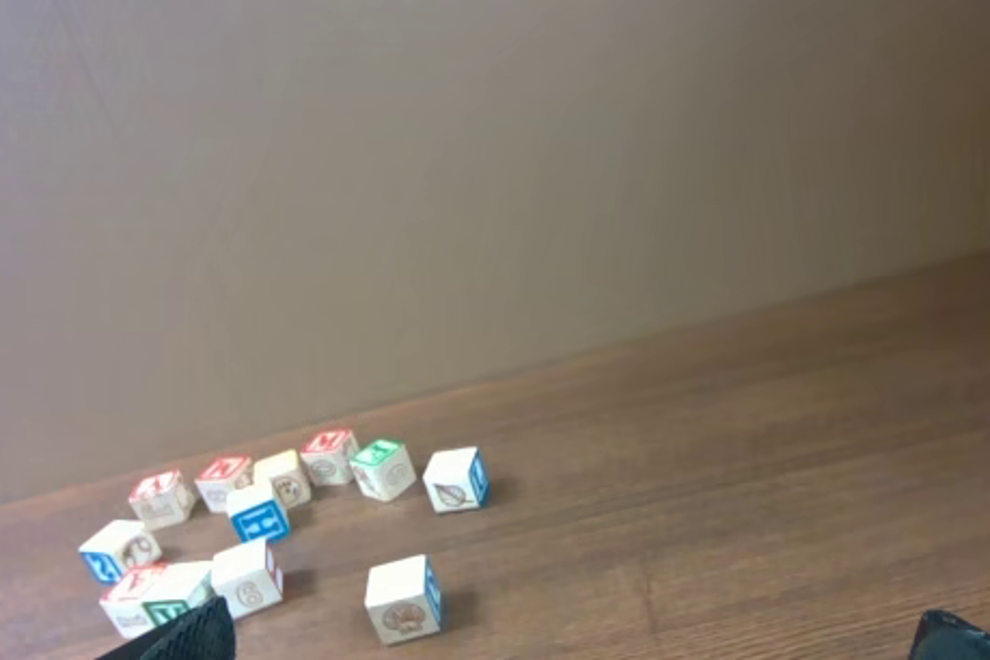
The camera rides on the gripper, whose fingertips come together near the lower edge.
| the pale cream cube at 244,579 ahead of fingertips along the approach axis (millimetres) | 241 |
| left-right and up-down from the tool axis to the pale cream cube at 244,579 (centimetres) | left: 18.7, then down: 19.2 |
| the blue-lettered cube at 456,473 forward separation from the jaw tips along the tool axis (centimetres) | 30.9 |
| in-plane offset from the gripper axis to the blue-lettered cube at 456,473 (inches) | left: 3.0, then down: 6.4 |
